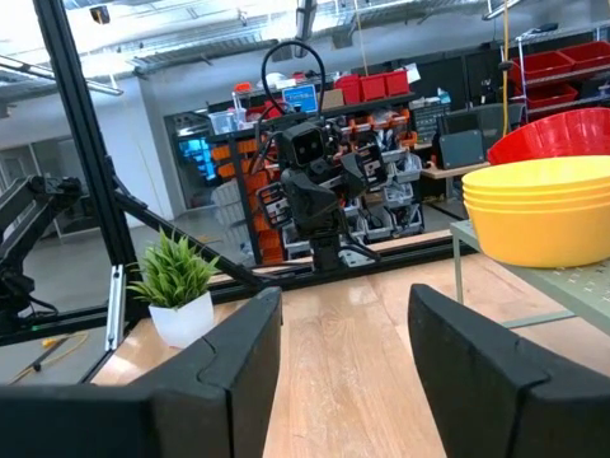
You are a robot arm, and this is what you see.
quick check: point (416, 271) or point (118, 65) closer to cam?
Answer: point (416, 271)
For this photo, is point (289, 266) or point (303, 308) closer to the camera?
Answer: point (303, 308)
How far off is point (309, 397) from whoever took this picture?
Answer: about 42.7 cm
What is the depth separation between point (564, 197) and point (282, 431), the farther of the two?
Answer: about 11.6 cm
If you measured straight from point (309, 397) to point (118, 65) with a ruler, what would you get?
Answer: about 515.6 cm
